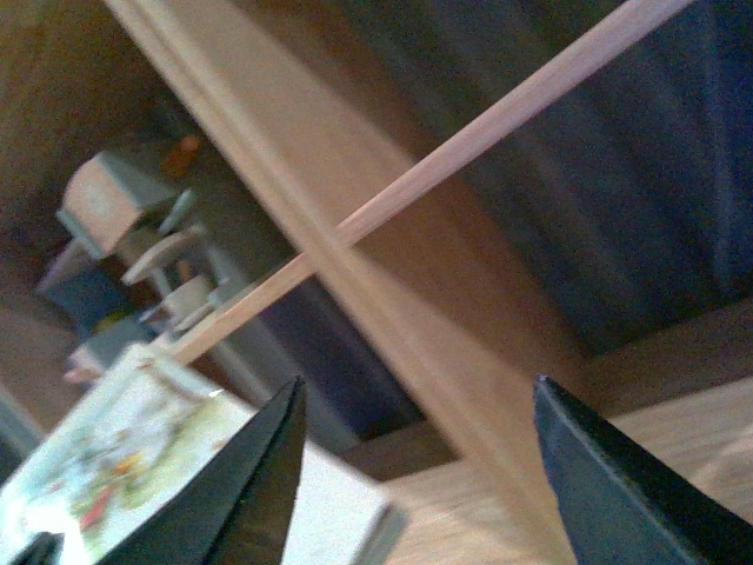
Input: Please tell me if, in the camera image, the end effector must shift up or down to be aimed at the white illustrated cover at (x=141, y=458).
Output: down
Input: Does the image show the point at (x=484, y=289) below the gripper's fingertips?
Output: no
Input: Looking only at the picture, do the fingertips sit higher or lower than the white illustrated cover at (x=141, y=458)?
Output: higher
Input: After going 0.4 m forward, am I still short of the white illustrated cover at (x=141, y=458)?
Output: no
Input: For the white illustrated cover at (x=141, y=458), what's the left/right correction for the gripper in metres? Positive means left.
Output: +0.221
